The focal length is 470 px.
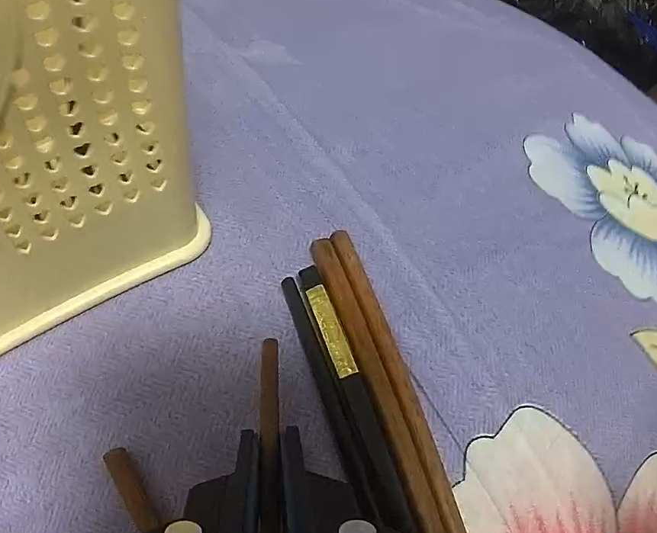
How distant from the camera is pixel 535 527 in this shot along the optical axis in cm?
11.4

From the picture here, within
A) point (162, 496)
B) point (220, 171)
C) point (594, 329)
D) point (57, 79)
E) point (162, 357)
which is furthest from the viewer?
point (220, 171)

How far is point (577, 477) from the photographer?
124 millimetres

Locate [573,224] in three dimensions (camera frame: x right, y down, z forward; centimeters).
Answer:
(11.1, -2.2, 19.2)

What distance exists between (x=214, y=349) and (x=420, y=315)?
6.8 centimetres

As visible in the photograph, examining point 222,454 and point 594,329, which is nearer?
point 222,454

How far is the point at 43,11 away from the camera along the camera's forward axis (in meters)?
0.072

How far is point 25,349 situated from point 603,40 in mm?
716

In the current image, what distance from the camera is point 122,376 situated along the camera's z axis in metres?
0.130

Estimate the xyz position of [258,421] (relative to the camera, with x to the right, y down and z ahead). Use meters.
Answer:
(-0.019, 0.044, 0.126)

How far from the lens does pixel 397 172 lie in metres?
0.196

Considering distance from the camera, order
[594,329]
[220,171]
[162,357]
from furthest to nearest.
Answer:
[220,171]
[594,329]
[162,357]

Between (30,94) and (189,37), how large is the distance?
0.675 feet

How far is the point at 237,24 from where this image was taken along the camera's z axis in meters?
0.273

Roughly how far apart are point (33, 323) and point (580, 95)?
331mm

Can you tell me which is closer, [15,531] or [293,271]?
[15,531]

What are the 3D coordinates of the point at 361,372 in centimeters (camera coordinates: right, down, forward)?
(1.0, 3.0, 13.4)

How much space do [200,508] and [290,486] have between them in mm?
19

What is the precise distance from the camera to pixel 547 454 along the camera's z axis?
0.420 ft

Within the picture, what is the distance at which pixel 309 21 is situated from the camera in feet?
0.922

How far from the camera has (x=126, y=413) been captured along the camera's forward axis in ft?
0.402

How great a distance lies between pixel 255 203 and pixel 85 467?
112 millimetres

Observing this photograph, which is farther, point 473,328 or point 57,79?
point 473,328
